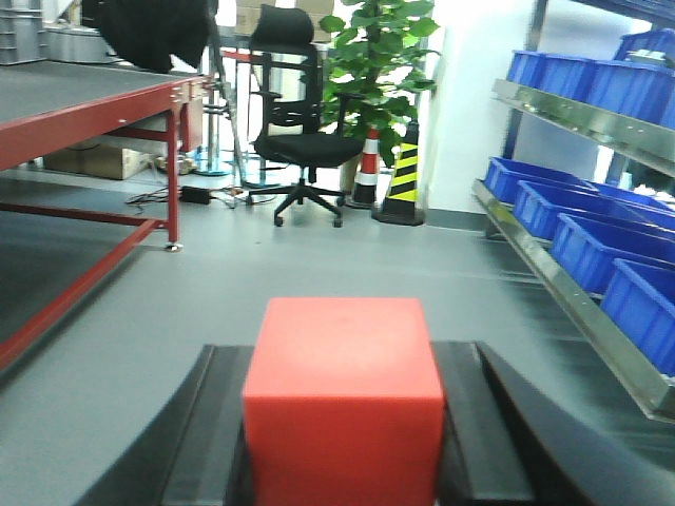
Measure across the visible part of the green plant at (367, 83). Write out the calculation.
Physical span ≈ 72.0 cm
Edge pixels: (327, 83), (434, 83)
Apparent span = 434 − 327 = 107 px
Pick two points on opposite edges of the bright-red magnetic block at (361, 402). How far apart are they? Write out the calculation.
Physical span ≈ 3.2 cm
Edge pixels: (244, 402), (443, 402)
Apparent span = 443 − 244 = 199 px
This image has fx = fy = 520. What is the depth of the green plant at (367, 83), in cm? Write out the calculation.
Distance from the camera = focal length × physical span / apparent span = 520 × 72.0 / 107 = 349.9 cm
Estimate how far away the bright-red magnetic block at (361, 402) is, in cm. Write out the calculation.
Distance from the camera = focal length × physical span / apparent span = 520 × 3.2 / 199 = 8.4 cm
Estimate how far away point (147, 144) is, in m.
2.35
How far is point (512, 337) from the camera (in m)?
2.05
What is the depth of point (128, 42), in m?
2.47
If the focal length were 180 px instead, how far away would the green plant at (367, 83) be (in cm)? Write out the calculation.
Distance from the camera = focal length × physical span / apparent span = 180 × 72.0 / 107 = 121.1 cm
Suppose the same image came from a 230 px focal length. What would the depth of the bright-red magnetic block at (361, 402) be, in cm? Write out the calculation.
Distance from the camera = focal length × physical span / apparent span = 230 × 3.2 / 199 = 3.7 cm
